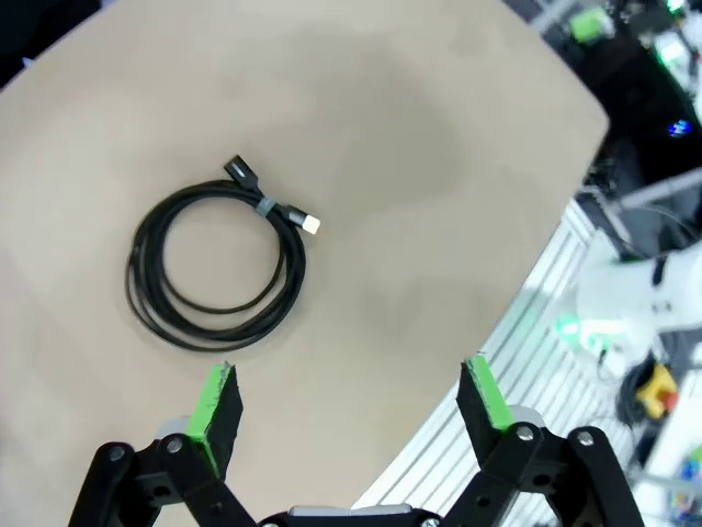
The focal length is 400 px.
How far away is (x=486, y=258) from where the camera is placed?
0.419 meters

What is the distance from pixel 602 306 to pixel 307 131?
536 mm

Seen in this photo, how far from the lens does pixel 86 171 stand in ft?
1.047

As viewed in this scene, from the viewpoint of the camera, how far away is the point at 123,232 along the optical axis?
0.322 meters

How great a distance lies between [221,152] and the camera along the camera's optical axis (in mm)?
359

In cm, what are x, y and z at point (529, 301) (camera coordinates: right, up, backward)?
(29.2, -5.1, -60.3)

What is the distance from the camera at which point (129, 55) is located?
1.139 ft

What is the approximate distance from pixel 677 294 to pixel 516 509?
0.424 m

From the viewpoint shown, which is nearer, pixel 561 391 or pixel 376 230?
pixel 376 230

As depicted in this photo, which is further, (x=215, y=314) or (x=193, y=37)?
(x=193, y=37)

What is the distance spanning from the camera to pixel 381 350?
0.370 m

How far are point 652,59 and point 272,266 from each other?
1.494 metres

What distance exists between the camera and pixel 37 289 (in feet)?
0.950

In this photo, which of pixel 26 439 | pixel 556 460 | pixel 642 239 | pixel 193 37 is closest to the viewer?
pixel 556 460

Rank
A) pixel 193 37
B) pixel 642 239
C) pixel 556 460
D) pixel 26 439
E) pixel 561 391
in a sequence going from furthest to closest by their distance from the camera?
pixel 642 239 → pixel 561 391 → pixel 193 37 → pixel 26 439 → pixel 556 460

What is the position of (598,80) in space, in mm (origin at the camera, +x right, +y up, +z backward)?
(982, 747, -1230)

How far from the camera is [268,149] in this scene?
37.3 centimetres

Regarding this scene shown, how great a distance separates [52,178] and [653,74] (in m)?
1.677

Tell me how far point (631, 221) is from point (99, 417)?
2174 mm

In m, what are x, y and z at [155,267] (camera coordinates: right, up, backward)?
(-0.171, 0.002, -0.322)

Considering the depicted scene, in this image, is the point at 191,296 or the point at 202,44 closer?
the point at 191,296

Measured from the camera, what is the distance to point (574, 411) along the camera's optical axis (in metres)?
0.599

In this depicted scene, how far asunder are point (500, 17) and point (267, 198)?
490mm
